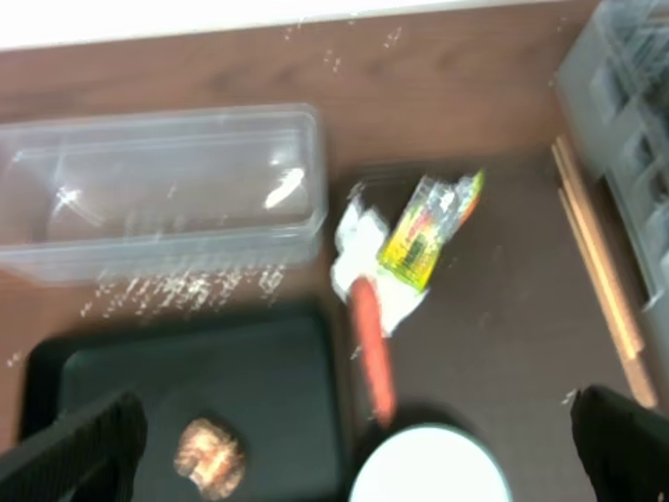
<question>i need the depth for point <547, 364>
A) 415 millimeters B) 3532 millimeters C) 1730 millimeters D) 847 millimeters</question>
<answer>A</answer>
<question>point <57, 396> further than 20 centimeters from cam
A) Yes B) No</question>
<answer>A</answer>
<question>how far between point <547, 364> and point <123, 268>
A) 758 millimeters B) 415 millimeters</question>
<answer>B</answer>
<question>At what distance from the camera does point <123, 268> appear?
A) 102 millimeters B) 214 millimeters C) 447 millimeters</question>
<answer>C</answer>
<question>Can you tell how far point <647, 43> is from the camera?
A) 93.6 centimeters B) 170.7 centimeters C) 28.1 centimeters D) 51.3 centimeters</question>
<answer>D</answer>
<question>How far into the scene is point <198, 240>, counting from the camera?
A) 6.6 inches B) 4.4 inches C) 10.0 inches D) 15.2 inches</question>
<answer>D</answer>
